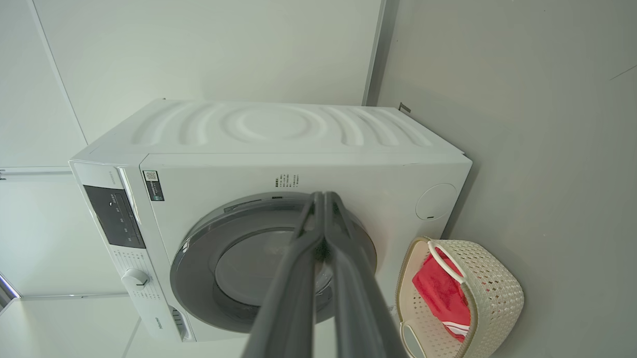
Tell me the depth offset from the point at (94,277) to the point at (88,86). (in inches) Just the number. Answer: -8.9
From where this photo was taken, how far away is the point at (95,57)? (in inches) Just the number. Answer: 21.9
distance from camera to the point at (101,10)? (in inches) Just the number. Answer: 20.7
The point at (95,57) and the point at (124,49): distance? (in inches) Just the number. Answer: 2.7
